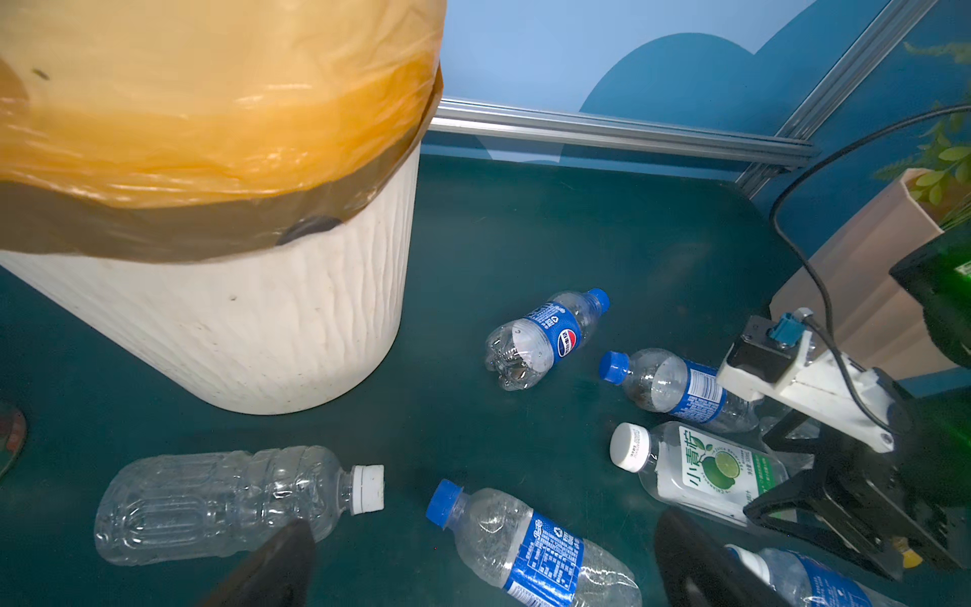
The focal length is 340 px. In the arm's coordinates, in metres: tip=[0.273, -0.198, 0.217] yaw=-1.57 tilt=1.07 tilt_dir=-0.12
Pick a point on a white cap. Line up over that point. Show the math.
White cap: pixel (369, 475)
Going straight down, the gripper lands at: (420, 552)
Gap right in the image ~ -0.043 m
Gap up in the image ~ 0.041 m
Image right, in the arm's axes = (cos(yaw), sin(yaw)) = (cos(-1.57), sin(-1.57)) = (0.001, -1.000)
Image up, in the arm's axes = (-sin(yaw), cos(yaw)) = (1.000, 0.001)
Move = gap right * image right + gap up * image up = -0.043 * (0.001, -1.000) + 0.041 * (1.000, 0.001) = (0.041, 0.043) m
Goal = tip + move = (0.273, -0.198) + (0.041, 0.043) = (0.314, -0.155) m
Distance to move = sqrt(0.041**2 + 0.043**2) = 0.059 m
Lined up to begin with (within 0.02 m)? 0.059 >= 0.02, so no
